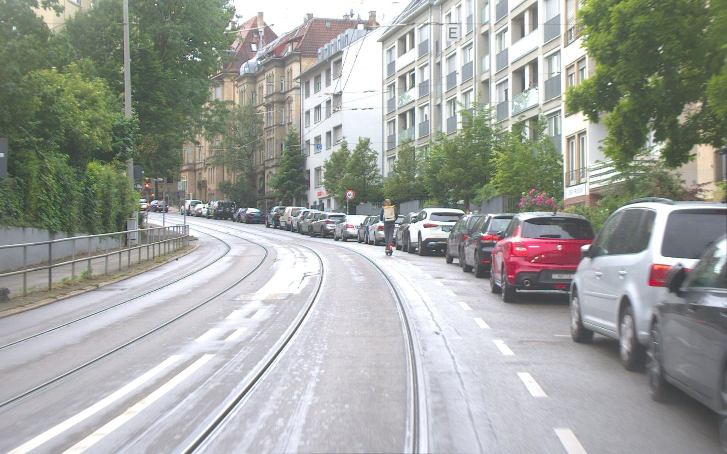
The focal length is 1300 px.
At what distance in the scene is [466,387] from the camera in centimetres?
1083

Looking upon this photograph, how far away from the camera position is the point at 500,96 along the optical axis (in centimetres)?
7644

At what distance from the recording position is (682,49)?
67.1ft

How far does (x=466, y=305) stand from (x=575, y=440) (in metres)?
11.9

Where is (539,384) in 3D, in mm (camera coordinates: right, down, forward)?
(1548, 1403, 11273)

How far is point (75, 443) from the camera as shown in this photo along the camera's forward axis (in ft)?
27.9

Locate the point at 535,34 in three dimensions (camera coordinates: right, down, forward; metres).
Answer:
(9.32, -10.00, 69.43)

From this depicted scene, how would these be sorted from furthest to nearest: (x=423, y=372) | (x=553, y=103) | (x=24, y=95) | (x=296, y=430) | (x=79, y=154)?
(x=553, y=103) → (x=79, y=154) → (x=24, y=95) → (x=423, y=372) → (x=296, y=430)

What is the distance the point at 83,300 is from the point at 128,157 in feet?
95.7

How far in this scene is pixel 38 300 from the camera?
20.8 m

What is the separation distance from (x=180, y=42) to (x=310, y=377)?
230 ft

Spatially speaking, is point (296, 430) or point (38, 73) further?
point (38, 73)

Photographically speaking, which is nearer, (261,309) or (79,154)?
(261,309)

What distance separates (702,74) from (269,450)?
58.0 feet

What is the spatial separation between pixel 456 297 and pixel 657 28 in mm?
5631

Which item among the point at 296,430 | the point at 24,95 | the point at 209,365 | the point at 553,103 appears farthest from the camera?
the point at 553,103

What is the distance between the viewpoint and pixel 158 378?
38.9 ft

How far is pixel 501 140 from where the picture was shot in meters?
64.5

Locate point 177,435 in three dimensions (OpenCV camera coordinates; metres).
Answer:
(-1.24, 1.43, 8.73)

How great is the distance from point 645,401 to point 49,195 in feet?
85.1

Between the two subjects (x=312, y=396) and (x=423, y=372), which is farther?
(x=423, y=372)

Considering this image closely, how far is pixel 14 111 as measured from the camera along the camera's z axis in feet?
95.0

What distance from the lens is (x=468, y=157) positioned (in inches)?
2497
